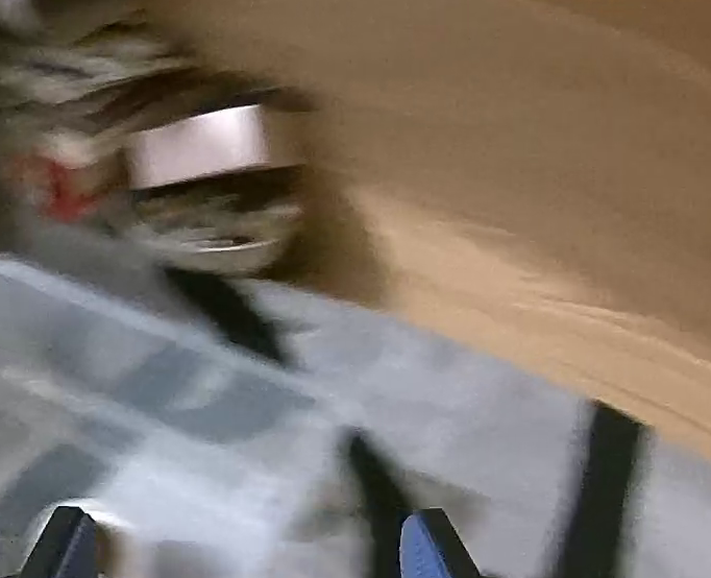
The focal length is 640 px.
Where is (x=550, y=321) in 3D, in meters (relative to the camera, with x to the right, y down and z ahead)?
(0.127, 0.019, 0.403)

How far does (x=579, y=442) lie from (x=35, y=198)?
0.346 m

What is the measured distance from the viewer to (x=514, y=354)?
0.422 metres

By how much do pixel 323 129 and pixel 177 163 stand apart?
0.098m

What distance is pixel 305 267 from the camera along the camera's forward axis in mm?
445

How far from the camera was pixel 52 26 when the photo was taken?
0.337m

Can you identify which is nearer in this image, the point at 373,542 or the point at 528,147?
the point at 373,542

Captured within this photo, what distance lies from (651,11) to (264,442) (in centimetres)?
29.0

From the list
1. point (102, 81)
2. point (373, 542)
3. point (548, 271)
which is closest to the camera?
point (373, 542)

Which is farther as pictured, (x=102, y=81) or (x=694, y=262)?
(x=694, y=262)

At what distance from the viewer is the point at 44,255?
346 mm

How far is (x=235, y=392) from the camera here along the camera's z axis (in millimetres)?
236

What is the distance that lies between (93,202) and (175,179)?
0.055 meters

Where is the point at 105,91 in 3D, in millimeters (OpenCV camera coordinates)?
(-134, -114, 328)

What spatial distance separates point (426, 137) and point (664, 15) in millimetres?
160

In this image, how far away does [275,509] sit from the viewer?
256mm

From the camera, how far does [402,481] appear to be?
0.292 m

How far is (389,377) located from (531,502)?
0.102 m

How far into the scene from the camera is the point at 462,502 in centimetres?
28.9

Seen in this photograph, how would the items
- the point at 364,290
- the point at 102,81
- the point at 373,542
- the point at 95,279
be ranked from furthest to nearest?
the point at 364,290 > the point at 95,279 > the point at 102,81 > the point at 373,542

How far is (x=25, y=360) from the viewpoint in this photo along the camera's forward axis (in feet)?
0.886

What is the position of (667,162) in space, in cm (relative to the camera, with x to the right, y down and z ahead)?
(17.8, -7.4, 32.9)

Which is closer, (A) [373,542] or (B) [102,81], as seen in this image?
(A) [373,542]
